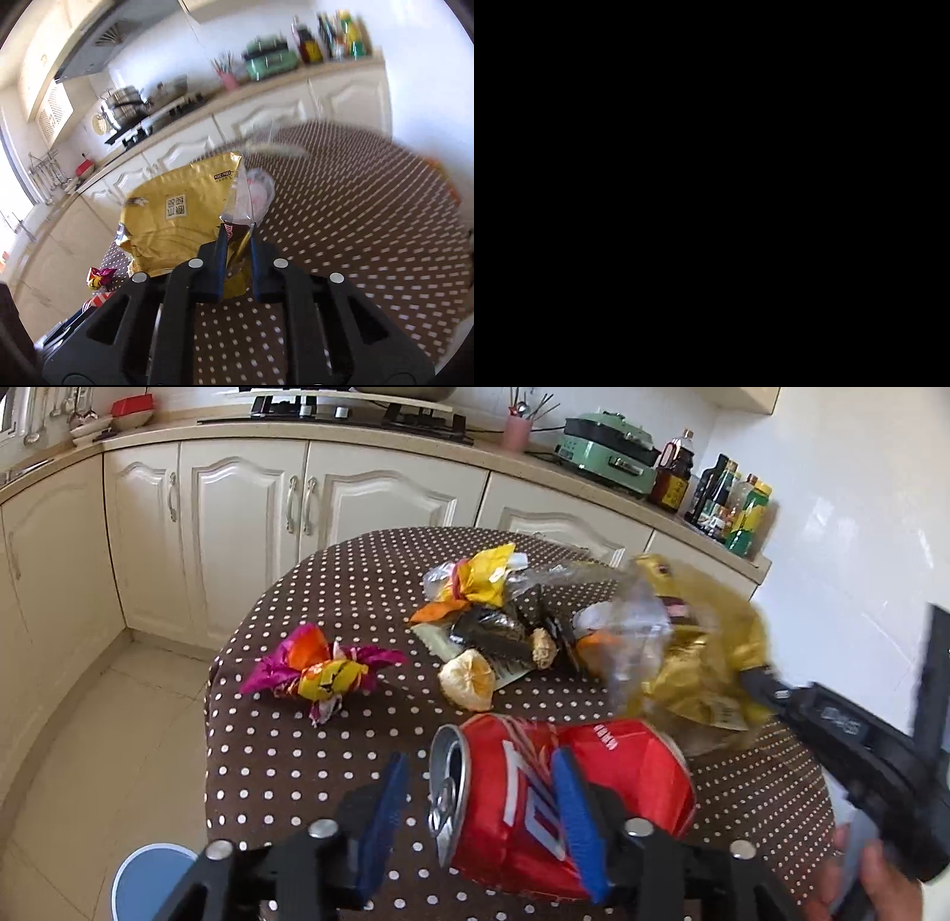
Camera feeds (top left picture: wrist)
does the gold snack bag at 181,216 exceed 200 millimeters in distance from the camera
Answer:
Nope
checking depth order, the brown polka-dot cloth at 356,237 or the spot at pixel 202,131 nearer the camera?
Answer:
The brown polka-dot cloth at 356,237
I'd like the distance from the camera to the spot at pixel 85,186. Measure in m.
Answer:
0.967 meters
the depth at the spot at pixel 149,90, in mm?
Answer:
1138 millimeters
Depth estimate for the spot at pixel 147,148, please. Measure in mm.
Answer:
795 millimeters
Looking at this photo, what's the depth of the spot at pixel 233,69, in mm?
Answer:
1027 millimeters
